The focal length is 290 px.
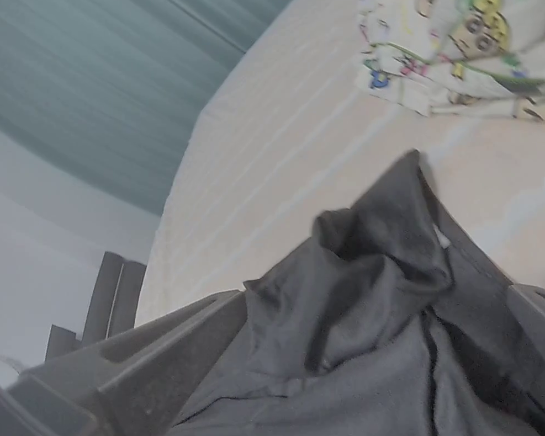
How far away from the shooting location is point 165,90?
69.29 inches

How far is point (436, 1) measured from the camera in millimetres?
130

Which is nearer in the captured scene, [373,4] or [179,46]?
[373,4]

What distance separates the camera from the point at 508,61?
10.8 centimetres

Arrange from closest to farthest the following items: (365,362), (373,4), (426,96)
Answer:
(365,362)
(426,96)
(373,4)

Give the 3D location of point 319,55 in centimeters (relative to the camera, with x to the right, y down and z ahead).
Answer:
(6.9, -27.6, 43.8)

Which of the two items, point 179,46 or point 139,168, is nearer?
point 179,46

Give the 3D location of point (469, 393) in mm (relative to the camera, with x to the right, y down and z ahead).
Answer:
(79, 85, 102)

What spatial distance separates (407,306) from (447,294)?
0.023 m

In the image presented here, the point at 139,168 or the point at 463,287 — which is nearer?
the point at 463,287

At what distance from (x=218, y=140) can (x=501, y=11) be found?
0.746m

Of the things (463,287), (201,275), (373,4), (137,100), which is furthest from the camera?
(137,100)

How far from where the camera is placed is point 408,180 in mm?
172

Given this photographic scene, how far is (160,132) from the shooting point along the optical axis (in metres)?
2.033

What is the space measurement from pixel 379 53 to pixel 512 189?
0.166 meters

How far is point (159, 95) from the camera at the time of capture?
1.793 m

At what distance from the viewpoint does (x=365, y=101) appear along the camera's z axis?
0.277m

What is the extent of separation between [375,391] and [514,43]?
0.213 metres

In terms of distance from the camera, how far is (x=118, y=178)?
238.5 centimetres

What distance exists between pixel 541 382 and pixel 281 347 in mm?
173

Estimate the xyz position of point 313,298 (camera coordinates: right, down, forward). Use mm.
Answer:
(24, 50, 181)

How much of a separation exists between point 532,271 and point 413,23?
0.652 feet

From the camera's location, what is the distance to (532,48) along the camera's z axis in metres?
0.098
